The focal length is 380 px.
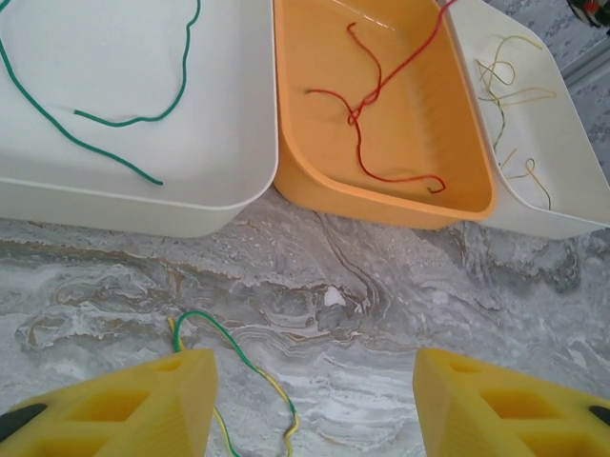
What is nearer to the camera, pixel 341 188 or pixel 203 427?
pixel 203 427

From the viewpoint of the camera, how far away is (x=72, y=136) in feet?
0.897

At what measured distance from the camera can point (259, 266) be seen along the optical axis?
1.019ft

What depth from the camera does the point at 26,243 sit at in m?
0.239

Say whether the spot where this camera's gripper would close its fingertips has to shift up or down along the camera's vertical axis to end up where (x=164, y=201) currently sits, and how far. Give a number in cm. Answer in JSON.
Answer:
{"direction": "up", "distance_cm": 5.1}

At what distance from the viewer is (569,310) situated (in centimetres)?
50.0

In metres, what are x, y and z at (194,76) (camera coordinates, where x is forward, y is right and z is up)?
(0.344, -0.106, 0.141)

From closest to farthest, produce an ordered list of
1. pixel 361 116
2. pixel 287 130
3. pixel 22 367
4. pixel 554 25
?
pixel 22 367 < pixel 287 130 < pixel 361 116 < pixel 554 25

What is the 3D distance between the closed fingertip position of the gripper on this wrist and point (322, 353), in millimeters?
225

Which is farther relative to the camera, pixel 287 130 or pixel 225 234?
pixel 225 234

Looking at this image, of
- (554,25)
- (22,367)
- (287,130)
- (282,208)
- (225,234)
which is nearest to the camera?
(22,367)

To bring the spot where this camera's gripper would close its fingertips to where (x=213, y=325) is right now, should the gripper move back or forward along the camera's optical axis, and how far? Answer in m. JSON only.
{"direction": "forward", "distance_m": 0.181}

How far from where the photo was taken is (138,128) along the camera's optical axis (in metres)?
0.301

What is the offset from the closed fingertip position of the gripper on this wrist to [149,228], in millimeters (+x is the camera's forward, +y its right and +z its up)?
(159, -110, 35)

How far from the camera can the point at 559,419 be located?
0.195 feet

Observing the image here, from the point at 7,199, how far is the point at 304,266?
21.2 centimetres

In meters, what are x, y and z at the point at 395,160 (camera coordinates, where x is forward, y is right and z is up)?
(0.435, 0.099, 0.080)

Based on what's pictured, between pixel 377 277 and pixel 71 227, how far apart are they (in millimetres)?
260

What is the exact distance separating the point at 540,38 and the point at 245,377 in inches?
29.89

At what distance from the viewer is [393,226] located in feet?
1.319

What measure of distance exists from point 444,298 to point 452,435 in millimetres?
350

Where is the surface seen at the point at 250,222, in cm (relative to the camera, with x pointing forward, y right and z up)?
(32.2, -5.1, 0.6)

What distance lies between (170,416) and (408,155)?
42.7 centimetres

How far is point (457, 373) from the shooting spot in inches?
2.95

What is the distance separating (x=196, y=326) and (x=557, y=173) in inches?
22.84

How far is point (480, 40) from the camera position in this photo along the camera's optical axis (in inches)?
24.28
